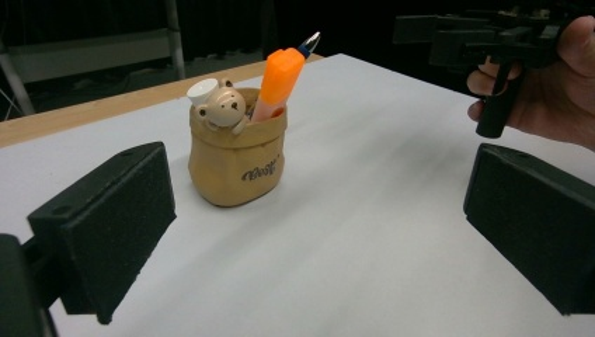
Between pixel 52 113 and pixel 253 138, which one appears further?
pixel 52 113

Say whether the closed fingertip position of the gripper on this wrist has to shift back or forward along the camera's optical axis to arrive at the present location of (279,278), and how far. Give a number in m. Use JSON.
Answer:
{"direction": "forward", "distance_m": 0.099}

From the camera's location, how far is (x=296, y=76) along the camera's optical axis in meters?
0.210

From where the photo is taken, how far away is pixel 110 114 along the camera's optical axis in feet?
1.320

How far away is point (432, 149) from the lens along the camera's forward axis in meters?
0.379

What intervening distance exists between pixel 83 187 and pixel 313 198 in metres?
0.230

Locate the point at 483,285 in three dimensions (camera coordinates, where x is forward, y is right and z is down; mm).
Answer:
(222, 138, 87)

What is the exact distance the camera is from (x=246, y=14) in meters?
2.524

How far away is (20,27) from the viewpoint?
1452 mm

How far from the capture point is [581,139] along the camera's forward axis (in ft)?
0.888

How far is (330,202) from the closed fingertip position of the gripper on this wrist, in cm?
17.1

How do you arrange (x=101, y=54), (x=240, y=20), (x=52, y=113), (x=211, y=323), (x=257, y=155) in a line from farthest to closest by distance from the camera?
1. (x=240, y=20)
2. (x=101, y=54)
3. (x=52, y=113)
4. (x=257, y=155)
5. (x=211, y=323)

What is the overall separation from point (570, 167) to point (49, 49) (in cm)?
177.5

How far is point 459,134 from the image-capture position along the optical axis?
1.377 feet

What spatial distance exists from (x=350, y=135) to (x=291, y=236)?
188 millimetres

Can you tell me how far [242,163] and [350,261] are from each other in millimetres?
111

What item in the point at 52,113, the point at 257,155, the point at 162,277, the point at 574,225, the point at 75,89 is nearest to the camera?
the point at 574,225

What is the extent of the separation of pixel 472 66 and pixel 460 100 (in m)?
0.252

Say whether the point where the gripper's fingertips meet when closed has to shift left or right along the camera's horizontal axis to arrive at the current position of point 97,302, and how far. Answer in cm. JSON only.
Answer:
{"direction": "left", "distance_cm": 5.0}

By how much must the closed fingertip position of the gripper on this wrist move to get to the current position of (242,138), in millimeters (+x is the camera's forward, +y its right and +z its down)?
(112, -50, -28)

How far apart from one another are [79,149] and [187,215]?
0.507 feet

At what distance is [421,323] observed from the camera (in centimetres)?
19.4

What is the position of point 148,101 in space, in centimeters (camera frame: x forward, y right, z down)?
(44.0, -21.5, -9.6)

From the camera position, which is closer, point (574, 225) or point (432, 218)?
point (574, 225)

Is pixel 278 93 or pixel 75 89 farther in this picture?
pixel 75 89

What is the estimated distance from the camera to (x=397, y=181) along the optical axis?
316 millimetres

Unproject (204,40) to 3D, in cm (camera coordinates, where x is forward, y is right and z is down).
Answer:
(235.9, -71.6, -99.5)
